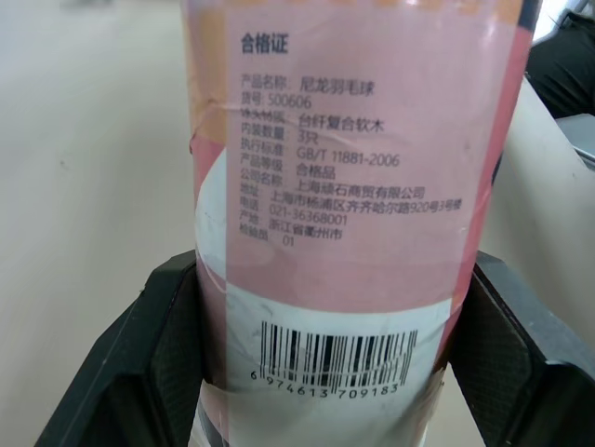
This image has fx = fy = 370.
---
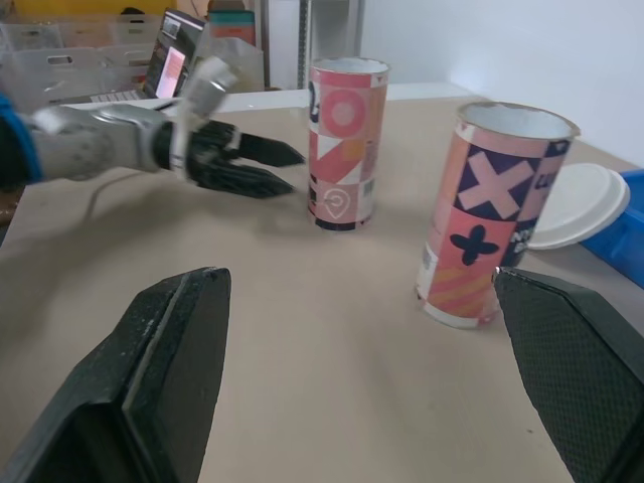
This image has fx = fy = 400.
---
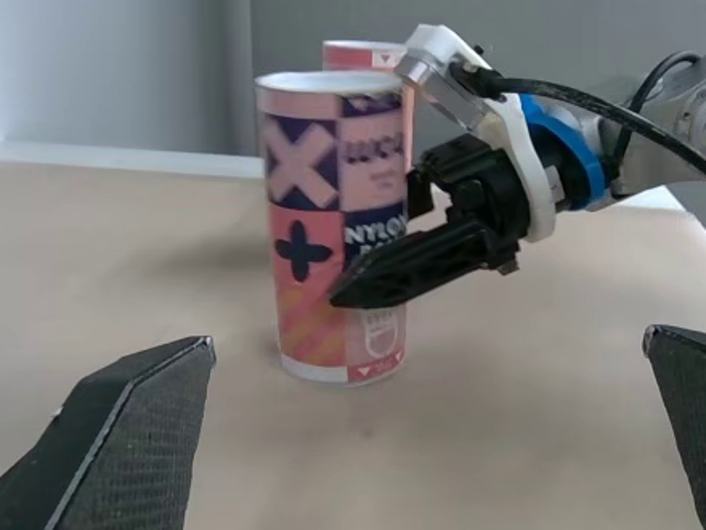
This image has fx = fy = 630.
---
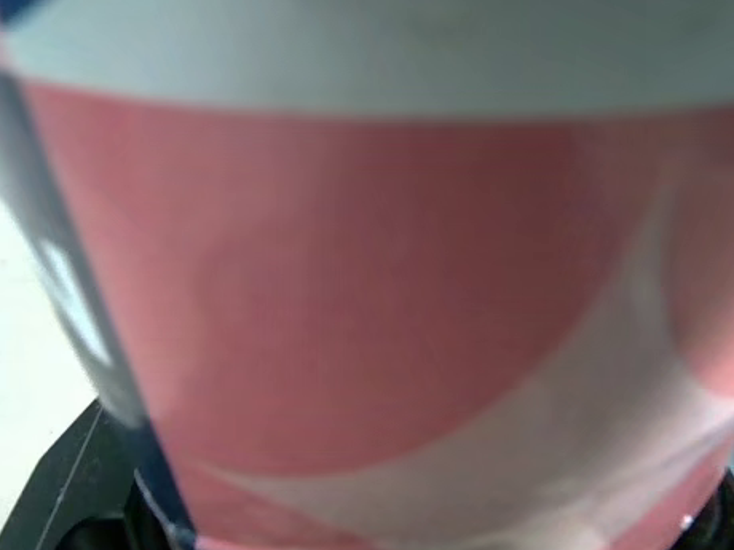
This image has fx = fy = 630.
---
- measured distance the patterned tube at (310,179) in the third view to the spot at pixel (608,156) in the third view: 15.6 cm
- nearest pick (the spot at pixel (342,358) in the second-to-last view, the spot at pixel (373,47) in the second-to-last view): the spot at pixel (342,358) in the second-to-last view
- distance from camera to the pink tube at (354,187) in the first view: 5.4 cm
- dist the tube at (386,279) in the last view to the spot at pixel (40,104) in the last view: 2.7 cm
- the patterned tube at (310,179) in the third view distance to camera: 29.9 cm
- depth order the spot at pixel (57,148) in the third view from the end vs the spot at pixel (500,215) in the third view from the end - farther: the spot at pixel (57,148) in the third view from the end
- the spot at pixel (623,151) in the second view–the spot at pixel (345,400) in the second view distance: 61.0 cm
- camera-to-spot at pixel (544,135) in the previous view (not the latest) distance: 32.1 cm
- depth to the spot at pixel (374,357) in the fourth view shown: 4.6 cm
